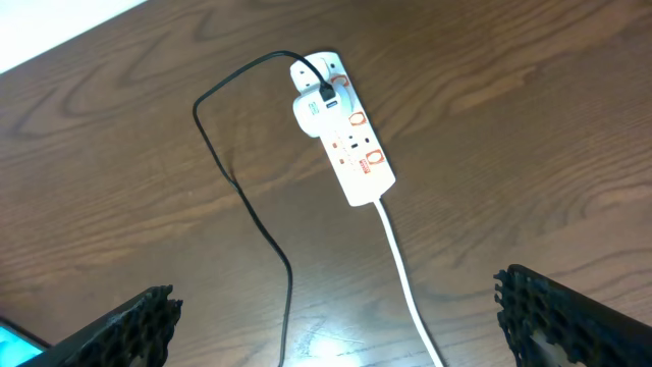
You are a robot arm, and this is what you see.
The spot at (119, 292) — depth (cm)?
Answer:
~46.8 centimetres
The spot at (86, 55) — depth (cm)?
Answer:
~50.6 centimetres
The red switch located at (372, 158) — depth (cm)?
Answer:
~41.1 centimetres
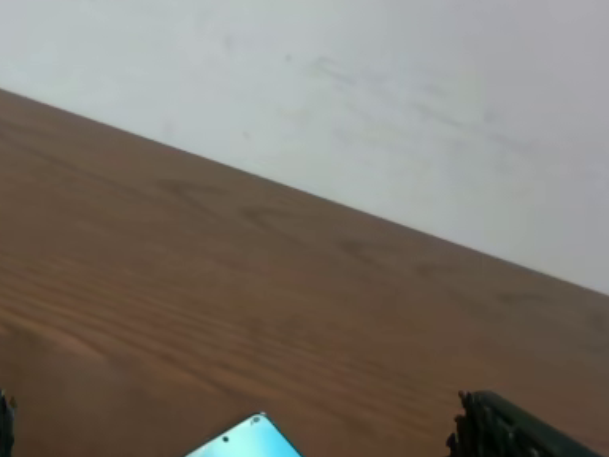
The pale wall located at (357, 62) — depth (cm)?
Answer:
~57.5 centimetres
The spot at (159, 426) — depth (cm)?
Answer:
~27.9 centimetres
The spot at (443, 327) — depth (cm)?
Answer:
~50.3 centimetres
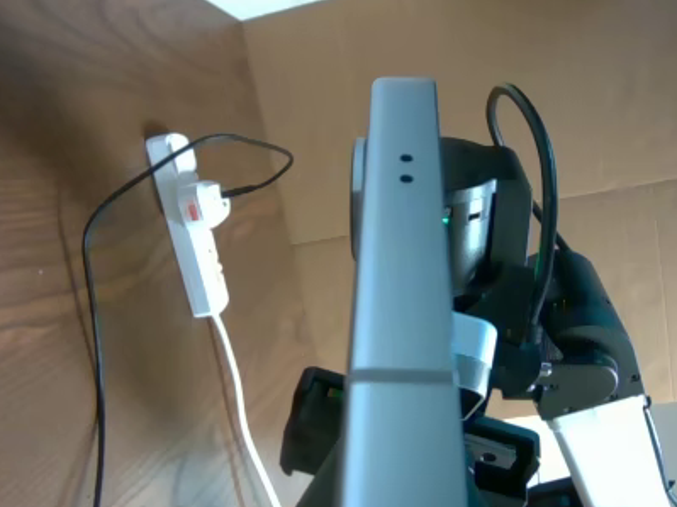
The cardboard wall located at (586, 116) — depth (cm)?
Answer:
~90.5 centimetres
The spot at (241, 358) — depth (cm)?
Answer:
~76.3 centimetres
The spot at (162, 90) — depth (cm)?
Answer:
~68.3 centimetres
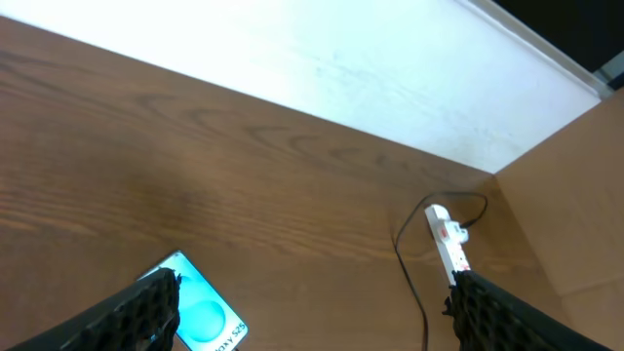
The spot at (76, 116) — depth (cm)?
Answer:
~46.5 centimetres
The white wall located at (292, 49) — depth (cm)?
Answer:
~60.7 centimetres
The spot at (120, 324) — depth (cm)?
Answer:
~7.1 centimetres
